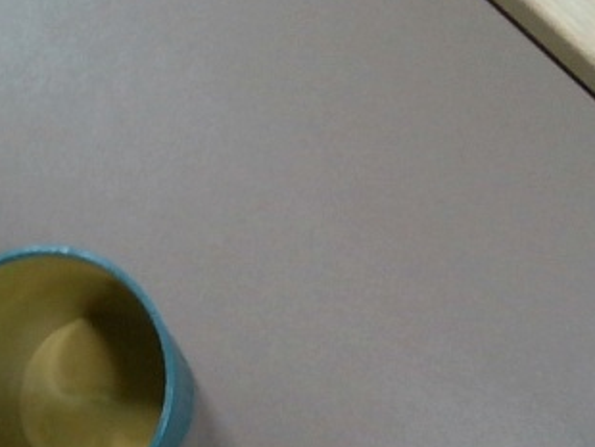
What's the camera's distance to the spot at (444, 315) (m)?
I'd say 0.323 m.
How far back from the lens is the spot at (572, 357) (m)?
Around 0.319 m.
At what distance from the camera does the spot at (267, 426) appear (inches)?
It's about 12.0 in away.
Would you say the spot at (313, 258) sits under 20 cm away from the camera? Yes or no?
No
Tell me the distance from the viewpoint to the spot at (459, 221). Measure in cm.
Estimated at 33.5 cm.
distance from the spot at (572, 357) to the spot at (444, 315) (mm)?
58 mm or so.
